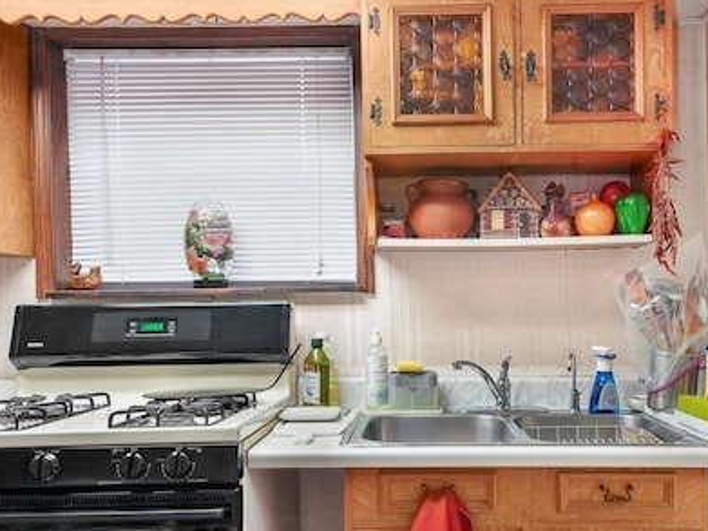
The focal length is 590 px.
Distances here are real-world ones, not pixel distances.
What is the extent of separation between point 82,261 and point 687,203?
219 centimetres

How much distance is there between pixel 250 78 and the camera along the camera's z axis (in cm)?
225

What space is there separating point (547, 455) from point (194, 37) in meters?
1.85

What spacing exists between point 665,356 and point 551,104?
832mm

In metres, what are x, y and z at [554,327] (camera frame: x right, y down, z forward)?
(0.71, 0.22, 2.01)

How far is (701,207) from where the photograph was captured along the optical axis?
199 centimetres

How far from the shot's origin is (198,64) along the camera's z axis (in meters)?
2.28

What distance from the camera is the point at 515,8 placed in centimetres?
177

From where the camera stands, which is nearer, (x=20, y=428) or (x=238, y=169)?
(x=20, y=428)

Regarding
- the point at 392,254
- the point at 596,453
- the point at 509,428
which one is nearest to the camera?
the point at 596,453

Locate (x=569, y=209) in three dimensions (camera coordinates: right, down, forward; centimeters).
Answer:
(71, -18, 189)

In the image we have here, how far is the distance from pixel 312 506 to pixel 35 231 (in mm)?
1367

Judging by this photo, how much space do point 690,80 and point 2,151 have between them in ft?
7.69

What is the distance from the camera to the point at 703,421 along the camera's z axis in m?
1.39

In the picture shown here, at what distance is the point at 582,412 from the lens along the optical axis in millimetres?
1846

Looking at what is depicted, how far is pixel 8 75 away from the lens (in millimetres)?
2175

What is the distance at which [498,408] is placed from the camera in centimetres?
190

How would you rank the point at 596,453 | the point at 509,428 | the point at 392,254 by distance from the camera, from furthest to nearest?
the point at 392,254 → the point at 509,428 → the point at 596,453

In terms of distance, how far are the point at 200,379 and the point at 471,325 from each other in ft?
3.07

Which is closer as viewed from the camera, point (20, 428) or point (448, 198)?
point (20, 428)

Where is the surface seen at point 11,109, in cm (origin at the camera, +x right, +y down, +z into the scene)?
(-113, -51, 218)

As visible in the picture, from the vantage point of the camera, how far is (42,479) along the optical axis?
141cm
